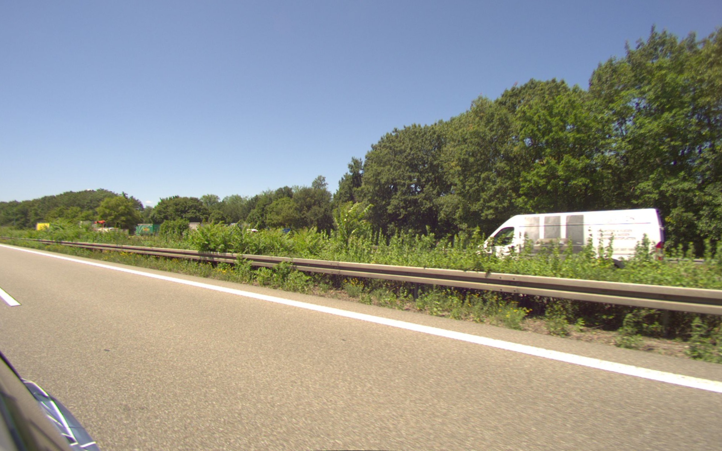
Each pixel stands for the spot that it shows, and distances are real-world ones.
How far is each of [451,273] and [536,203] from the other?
30.3m

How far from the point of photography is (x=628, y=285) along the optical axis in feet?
16.6

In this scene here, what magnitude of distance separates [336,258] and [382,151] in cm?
4954

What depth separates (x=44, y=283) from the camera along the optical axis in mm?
10439

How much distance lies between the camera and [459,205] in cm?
4398

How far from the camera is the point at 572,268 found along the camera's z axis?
5.83m

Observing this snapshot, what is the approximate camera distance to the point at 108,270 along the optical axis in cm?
1367

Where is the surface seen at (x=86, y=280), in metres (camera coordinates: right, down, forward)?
(-7.84, 1.60, 10.93)

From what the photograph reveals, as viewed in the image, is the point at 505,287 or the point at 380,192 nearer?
the point at 505,287

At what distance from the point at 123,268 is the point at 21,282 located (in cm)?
384

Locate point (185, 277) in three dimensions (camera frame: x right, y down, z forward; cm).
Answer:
(-522, 158, 1152)

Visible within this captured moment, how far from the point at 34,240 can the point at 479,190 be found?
144ft

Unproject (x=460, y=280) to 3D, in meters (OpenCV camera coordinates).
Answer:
(1.86, 0.97, 6.66)

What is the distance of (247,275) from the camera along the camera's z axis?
42.3 feet

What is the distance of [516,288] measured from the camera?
19.8ft

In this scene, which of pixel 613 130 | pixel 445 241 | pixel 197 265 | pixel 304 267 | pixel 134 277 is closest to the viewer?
pixel 445 241

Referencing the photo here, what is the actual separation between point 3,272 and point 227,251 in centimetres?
822

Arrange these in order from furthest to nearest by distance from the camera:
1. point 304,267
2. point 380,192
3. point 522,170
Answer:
point 380,192 > point 522,170 > point 304,267

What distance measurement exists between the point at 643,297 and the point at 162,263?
1525cm

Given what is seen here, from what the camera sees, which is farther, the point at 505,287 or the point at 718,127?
the point at 718,127

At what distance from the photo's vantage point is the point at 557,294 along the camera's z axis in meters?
5.66

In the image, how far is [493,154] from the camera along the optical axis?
136 feet

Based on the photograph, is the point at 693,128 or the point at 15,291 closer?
the point at 15,291
